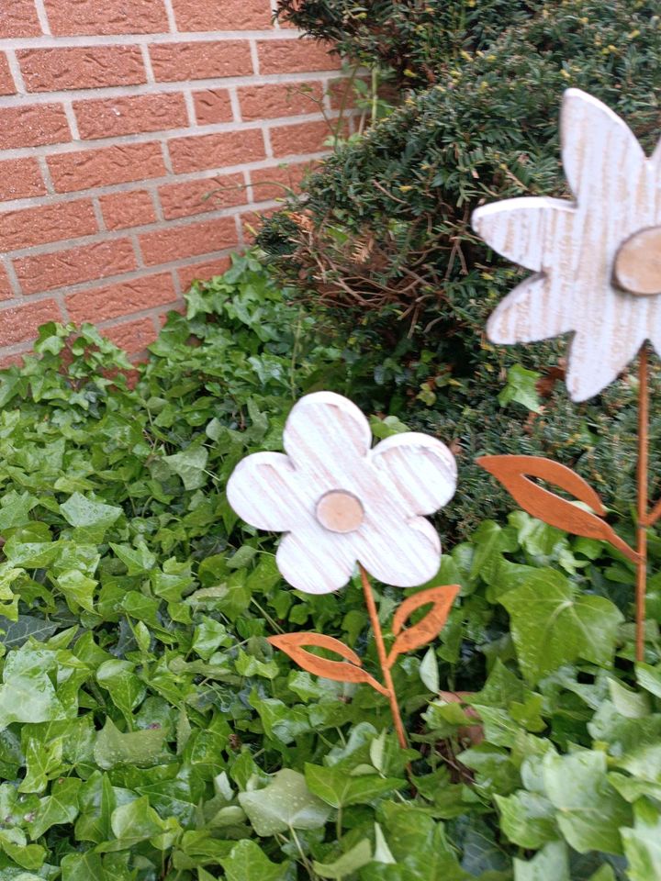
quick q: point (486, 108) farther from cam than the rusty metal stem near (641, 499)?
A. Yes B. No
A
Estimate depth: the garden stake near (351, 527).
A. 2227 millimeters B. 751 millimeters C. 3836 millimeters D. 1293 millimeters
B
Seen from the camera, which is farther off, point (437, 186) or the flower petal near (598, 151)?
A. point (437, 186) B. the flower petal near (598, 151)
A
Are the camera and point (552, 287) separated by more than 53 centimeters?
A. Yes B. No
A
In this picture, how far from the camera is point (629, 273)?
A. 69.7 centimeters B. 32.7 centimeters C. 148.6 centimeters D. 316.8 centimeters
A
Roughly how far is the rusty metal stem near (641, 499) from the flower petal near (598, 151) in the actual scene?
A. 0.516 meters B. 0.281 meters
B
